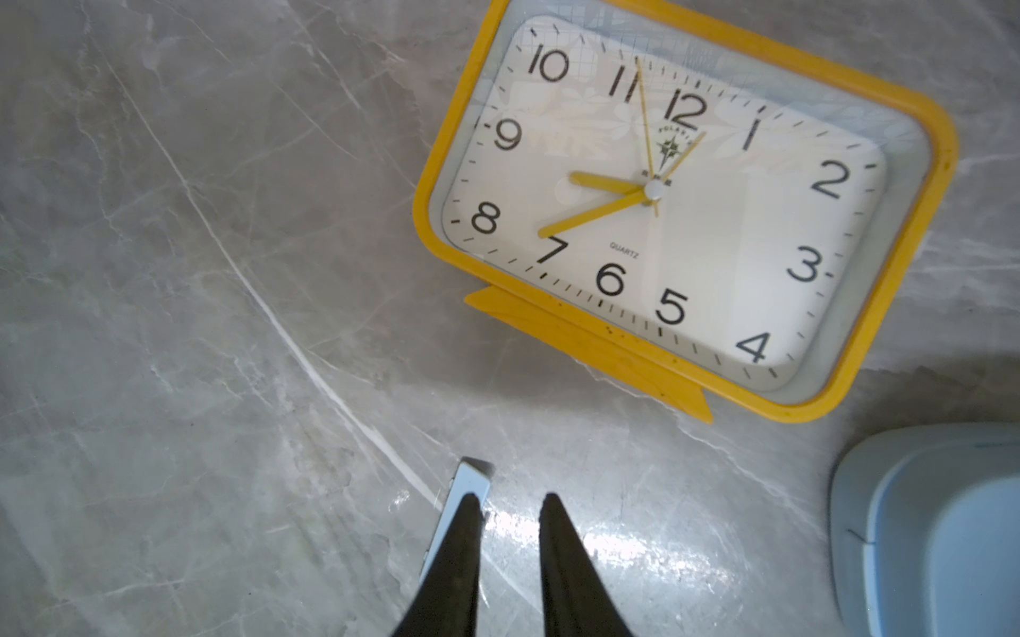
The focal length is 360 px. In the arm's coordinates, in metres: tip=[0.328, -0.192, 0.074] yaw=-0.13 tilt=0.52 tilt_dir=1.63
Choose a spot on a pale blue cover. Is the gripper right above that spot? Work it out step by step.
Pale blue cover: pixel (469, 476)
Where the gripper would land: (523, 443)
Offset right in the image ≈ -0.024 m
Offset up in the image ≈ -0.015 m
Image right, in the arm's axes = (cos(yaw), sin(yaw)) = (cos(-0.13), sin(-0.13)) = (0.992, -0.130)
Image up, in the arm's axes = (-sin(yaw), cos(yaw)) = (0.130, 0.992)
Move = offset right · image right + offset up · image up = -0.024 · (0.992, -0.130) + (-0.015) · (0.130, 0.992) = (-0.026, -0.012) m
Goal = tip + move = (0.328, -0.192) + (-0.026, -0.012) = (0.302, -0.204) m
Length of the move = √((-0.026)² + (-0.012)²) = 0.029 m
Lined up (within 0.02 m)? 0.029 ≥ 0.02, so no
